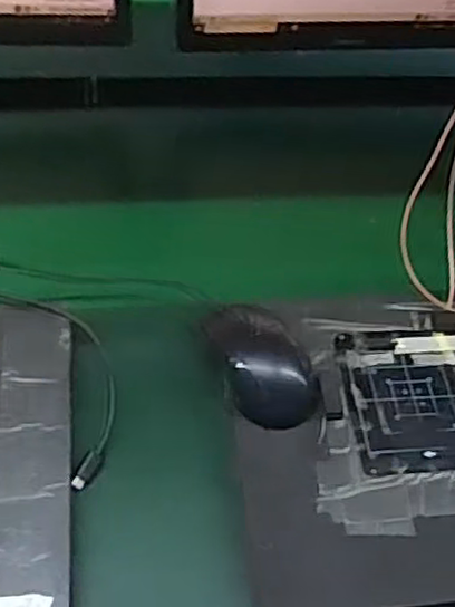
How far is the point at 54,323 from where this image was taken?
0.605 metres

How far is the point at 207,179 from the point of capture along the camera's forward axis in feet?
2.964

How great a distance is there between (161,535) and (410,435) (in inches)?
7.70

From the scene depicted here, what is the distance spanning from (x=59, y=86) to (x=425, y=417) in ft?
1.759

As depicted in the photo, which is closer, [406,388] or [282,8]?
[406,388]

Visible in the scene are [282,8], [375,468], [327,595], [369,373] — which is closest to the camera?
[327,595]

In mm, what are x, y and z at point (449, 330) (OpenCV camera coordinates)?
(182, 23, 630)

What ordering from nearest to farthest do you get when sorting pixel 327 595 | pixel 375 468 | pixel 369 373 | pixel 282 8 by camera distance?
pixel 327 595 < pixel 375 468 < pixel 369 373 < pixel 282 8

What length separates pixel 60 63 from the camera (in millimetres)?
843

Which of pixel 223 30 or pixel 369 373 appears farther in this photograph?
pixel 223 30

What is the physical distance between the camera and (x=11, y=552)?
1.595 ft

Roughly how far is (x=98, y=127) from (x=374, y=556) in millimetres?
576

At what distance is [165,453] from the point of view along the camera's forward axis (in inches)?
22.21

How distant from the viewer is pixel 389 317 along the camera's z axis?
2.092 feet

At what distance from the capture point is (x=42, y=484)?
1.710 ft

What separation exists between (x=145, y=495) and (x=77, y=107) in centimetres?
48.8

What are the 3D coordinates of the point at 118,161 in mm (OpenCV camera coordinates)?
(-121, -156, 902)

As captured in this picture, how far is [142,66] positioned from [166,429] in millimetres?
444

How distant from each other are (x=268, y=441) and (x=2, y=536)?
0.192m

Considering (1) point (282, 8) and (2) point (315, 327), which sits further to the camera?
(1) point (282, 8)

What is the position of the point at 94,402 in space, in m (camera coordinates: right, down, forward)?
(-0.100, 0.075, 0.582)

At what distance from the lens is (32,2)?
2.602ft

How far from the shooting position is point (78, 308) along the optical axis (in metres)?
0.620
